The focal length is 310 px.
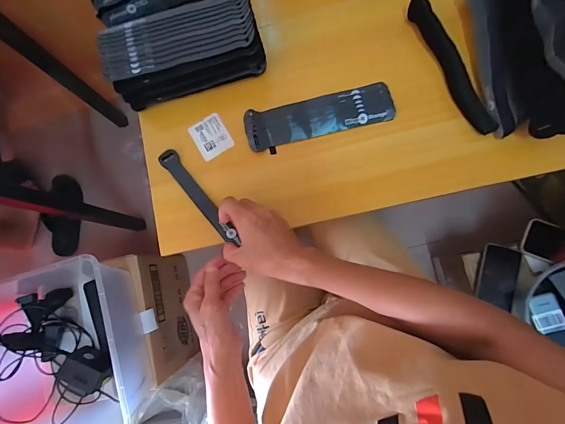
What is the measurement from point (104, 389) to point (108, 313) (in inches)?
9.03

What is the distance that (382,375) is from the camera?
0.256 m

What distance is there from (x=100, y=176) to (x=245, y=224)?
871mm

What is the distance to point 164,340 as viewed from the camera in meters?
0.679

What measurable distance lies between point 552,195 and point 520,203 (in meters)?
0.063

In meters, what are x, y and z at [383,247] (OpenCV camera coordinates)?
(0.149, 0.055, 0.481)

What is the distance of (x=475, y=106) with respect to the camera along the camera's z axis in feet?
1.396

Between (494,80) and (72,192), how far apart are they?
111.4cm

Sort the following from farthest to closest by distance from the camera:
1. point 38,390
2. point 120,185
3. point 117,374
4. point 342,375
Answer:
1. point 120,185
2. point 38,390
3. point 117,374
4. point 342,375

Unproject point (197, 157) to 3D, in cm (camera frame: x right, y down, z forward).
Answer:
(-12.3, -7.7, 45.0)

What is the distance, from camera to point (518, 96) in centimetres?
41.1

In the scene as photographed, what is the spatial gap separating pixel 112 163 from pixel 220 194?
746 millimetres

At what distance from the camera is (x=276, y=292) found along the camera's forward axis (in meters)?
0.484

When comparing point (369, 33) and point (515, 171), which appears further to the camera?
point (369, 33)

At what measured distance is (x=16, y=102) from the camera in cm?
81.1

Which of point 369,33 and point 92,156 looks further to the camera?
point 92,156

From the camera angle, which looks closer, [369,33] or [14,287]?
[369,33]

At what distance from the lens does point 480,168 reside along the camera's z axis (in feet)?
1.472

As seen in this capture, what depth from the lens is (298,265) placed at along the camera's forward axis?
33.8 centimetres

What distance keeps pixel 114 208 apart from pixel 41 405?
0.564 metres

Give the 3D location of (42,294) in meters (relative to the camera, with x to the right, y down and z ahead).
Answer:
(-0.530, 0.183, 0.651)

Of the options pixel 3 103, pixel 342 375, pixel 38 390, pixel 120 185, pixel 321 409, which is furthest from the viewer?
pixel 120 185

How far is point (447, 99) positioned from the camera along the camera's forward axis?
451mm
